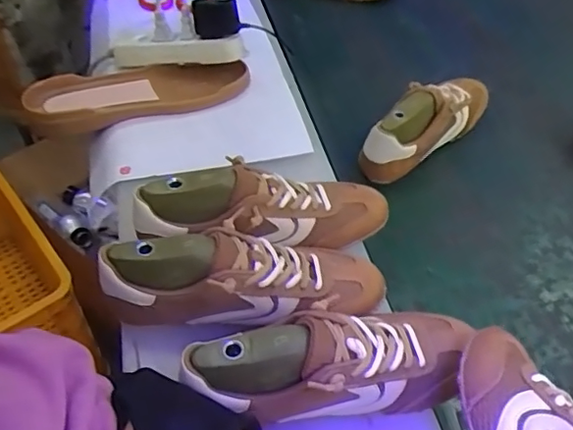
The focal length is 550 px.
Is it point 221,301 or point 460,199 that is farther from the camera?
point 460,199

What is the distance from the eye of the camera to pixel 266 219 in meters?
0.504

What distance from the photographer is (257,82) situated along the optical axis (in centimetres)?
75.7

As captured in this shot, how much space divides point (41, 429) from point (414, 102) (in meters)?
0.523

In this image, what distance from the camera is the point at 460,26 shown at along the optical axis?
935mm

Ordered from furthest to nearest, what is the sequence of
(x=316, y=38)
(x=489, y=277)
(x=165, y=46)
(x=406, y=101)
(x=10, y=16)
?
(x=10, y=16), (x=316, y=38), (x=165, y=46), (x=406, y=101), (x=489, y=277)

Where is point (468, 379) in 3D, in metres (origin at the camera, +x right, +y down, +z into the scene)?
(0.120, 0.108, 0.366)

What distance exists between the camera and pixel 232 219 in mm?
481

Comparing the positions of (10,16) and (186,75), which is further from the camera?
(10,16)

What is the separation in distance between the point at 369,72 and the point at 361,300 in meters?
0.530

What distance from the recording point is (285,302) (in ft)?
1.513

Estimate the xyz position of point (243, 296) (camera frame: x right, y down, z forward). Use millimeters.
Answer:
(-35, 67, 450)

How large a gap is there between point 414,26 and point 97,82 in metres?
0.521

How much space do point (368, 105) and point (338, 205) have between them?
382mm

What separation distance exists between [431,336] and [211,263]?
18.5 centimetres

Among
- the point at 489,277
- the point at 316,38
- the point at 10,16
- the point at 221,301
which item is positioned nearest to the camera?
the point at 221,301

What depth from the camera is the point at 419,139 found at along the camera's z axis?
675mm

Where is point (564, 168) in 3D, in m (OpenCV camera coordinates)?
(0.366, -0.061, 0.730)

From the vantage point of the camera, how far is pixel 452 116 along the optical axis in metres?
0.683

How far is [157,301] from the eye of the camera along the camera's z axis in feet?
1.509

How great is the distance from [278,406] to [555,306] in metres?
0.332

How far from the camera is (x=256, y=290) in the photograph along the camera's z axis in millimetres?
451

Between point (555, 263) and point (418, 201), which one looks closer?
point (555, 263)
